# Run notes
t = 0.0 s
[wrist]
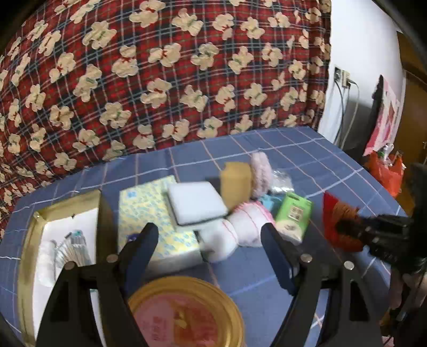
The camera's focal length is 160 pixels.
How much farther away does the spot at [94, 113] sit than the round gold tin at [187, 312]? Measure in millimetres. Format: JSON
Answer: {"estimate_mm": 174}
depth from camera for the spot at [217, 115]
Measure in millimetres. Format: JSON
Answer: {"estimate_mm": 425}
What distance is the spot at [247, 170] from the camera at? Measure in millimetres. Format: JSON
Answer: {"estimate_mm": 227}
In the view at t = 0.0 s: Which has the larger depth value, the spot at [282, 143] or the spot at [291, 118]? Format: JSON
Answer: {"estimate": "spot at [291, 118]"}
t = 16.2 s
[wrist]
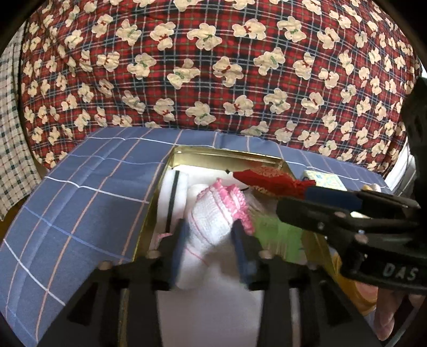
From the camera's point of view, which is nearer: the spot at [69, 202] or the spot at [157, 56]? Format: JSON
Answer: {"estimate": "spot at [69, 202]"}
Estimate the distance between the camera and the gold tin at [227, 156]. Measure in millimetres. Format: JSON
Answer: {"estimate_mm": 274}
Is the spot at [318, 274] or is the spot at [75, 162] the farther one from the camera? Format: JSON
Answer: {"estimate": "spot at [75, 162]"}
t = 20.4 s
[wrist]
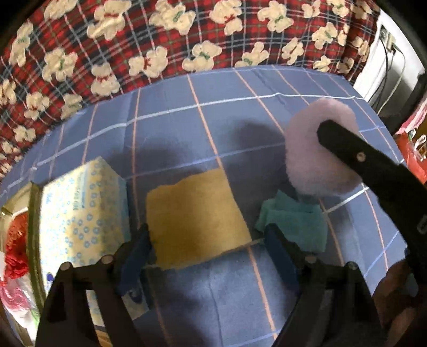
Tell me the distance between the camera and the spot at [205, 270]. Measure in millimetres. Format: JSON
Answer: {"estimate_mm": 118}
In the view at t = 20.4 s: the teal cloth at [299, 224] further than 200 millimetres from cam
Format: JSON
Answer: {"estimate": false}
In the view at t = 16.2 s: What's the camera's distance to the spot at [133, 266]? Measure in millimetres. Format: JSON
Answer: {"estimate_mm": 68}
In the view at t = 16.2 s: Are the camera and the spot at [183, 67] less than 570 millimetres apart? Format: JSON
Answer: {"estimate": true}
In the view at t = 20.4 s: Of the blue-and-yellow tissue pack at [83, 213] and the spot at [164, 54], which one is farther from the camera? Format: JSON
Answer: {"estimate": "spot at [164, 54]"}
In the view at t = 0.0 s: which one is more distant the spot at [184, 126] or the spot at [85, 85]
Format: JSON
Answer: {"estimate": "spot at [184, 126]"}
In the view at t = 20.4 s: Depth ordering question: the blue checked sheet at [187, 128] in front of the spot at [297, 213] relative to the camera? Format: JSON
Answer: {"estimate": false}
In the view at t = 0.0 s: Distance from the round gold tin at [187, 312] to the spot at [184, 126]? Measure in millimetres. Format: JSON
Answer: {"estimate_mm": 405}
